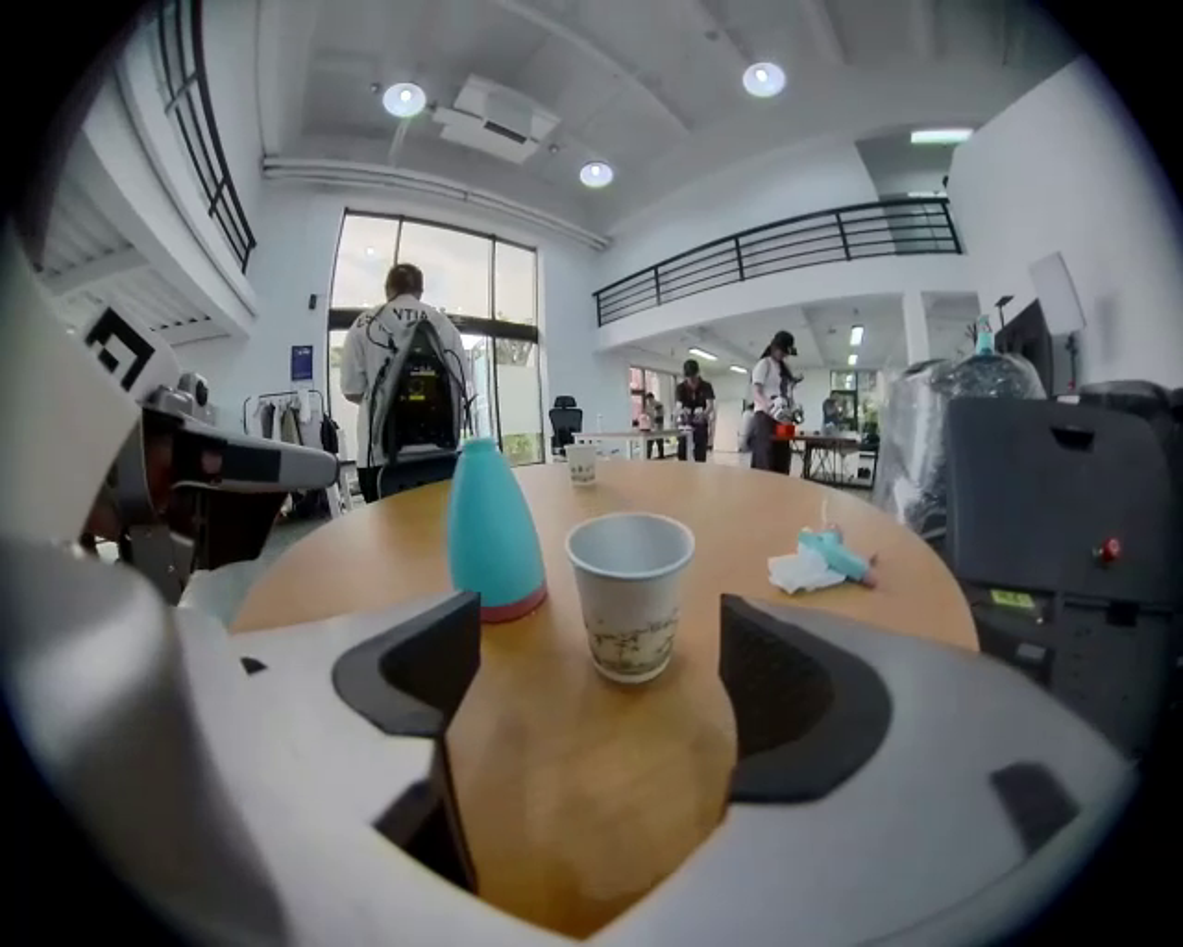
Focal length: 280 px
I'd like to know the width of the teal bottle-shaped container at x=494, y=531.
around 6.7 cm
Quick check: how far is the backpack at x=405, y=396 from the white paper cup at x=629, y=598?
around 100.5 cm
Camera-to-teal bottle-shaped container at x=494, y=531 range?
around 19.4 cm
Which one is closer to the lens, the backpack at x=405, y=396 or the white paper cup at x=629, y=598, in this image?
the white paper cup
